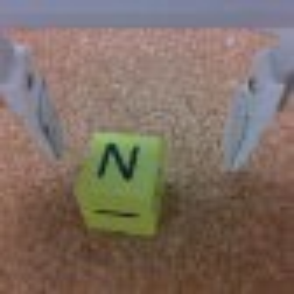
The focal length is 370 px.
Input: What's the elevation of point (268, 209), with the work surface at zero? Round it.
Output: 0 cm.
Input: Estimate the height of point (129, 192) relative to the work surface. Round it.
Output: 3 cm.
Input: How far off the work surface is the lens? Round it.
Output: 16 cm.
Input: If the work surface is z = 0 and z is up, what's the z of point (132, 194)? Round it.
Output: 3 cm.
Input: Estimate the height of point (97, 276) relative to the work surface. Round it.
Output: 0 cm.
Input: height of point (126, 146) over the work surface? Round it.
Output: 3 cm.
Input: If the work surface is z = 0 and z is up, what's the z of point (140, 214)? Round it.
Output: 2 cm.
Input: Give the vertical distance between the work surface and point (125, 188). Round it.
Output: 3 cm.
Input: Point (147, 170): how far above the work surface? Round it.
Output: 3 cm.
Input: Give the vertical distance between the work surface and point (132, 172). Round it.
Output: 3 cm.
